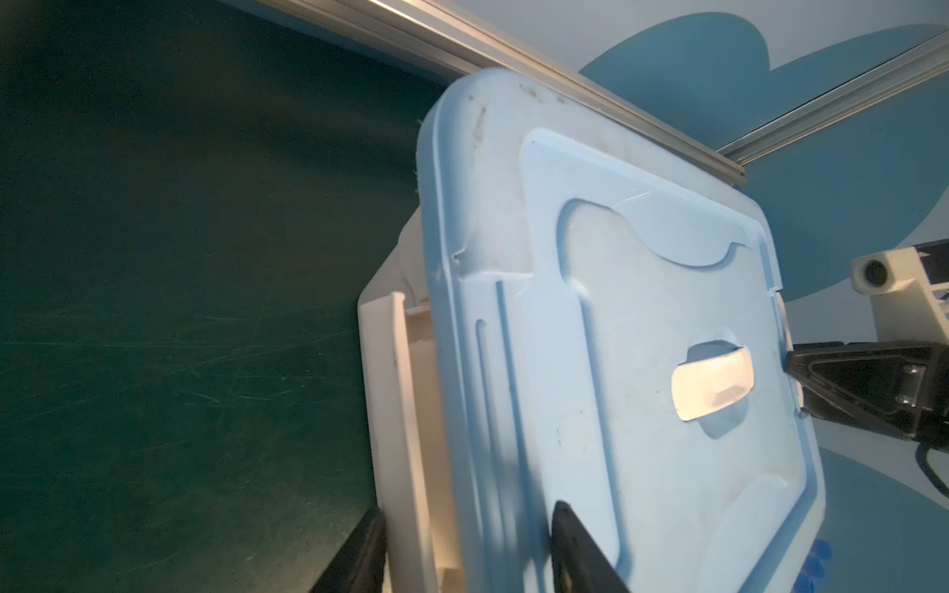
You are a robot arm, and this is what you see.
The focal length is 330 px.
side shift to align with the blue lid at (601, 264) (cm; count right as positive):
5.4
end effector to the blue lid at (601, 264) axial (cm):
6.3
